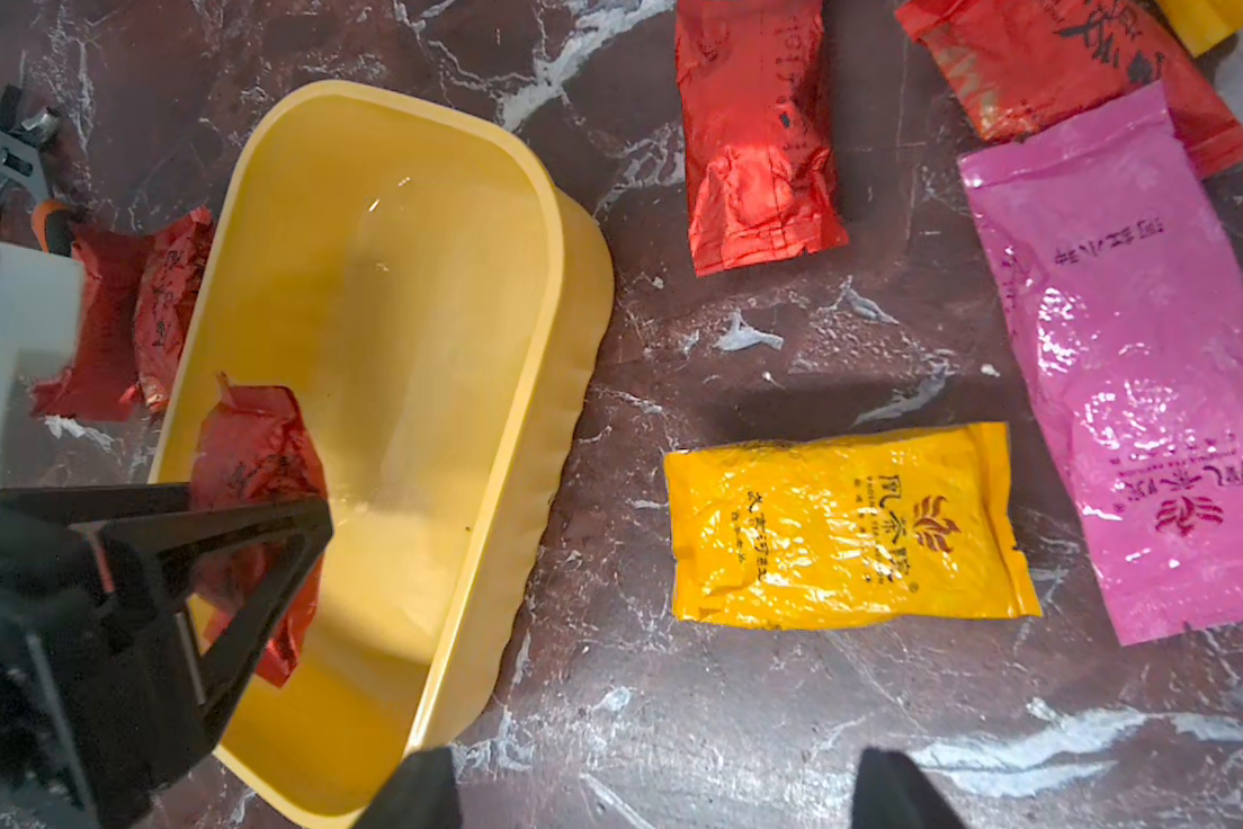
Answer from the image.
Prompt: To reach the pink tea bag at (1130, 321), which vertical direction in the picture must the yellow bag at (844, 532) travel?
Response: Up

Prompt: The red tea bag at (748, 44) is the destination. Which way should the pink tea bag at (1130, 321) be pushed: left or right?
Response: Left

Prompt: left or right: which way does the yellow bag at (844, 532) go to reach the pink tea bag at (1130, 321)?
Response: Right

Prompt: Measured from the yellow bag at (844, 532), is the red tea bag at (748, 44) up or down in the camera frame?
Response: Up

